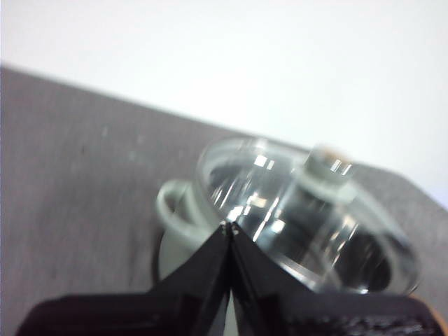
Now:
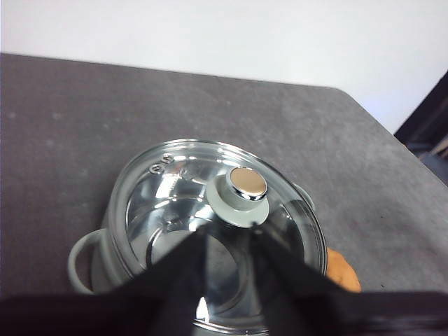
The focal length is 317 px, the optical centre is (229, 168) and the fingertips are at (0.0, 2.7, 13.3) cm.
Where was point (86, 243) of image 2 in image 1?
[172, 192]
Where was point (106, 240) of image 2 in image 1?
[191, 192]
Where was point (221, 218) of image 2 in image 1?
[309, 192]
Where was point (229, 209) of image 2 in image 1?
[318, 180]
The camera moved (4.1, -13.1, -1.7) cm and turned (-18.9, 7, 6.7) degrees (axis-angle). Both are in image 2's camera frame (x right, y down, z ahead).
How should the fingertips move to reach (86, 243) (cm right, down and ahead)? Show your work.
Same point in image 1: (172, 192)
Lens distortion: small
Corrected for the turn = (172, 192) rotated by (18.9, -7, -6.7) degrees = (126, 94)
Shift in y = 94 − 243 = -149 px
Pixels from centre = 94 − 168 = -74 px
Depth = (focal length × move down − pixels from centre × move ahead) ÷ shift = (317 × (-13.1) − (-74) × (-1.7)) ÷ (-149) = (-4152.7 − 125.8) ÷ (-149) = -4278.5 ÷ (-149) = 28.7 cm
Right of the camera ≈ -12.8 cm
Down from the camera ≈ 6.7 cm
Offset = (right, down, depth) − fingertips = (-12.8, 6.7, 28.7) − (0.0, 2.7, 13.3) = (-12.8, 4.0, 15.4) cm
Is that point where the fingertips would close? no
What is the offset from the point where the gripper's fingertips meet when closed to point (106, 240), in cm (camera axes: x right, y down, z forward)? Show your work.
Same point in image 1: (191, 192)
Lens distortion: small
Corrected for the turn = (191, 192) rotated by (18.9, -7, -6.7) degrees = (146, 92)
Shift in y = 92 − 240 = -148 px
Pixels from centre = 92 − 168 = -76 px
Depth = (focal length × move down − pixels from centre × move ahead) ÷ shift = (317 × (-13.1) − (-76) × (-1.7)) ÷ (-148) = (-4152.7 − 129.2) ÷ (-148) = -4281.9 ÷ (-148) = 28.9 cm
Right of the camera = (x − centre x) × depth ÷ focal length = (106 − 229) × 28.9 ÷ 317 = -11.2 cm
Down from the camera = (y − centre y) × depth ÷ focal length = (240 − 168) × 28.9 ÷ 317 = 6.6 cm
Offset = (right, down, depth) − fingertips = (-11.2, 6.6, 28.9) − (0.0, 2.7, 13.3) = (-11.2, 3.9, 15.6) cm
Is that point where the fingertips would close? no
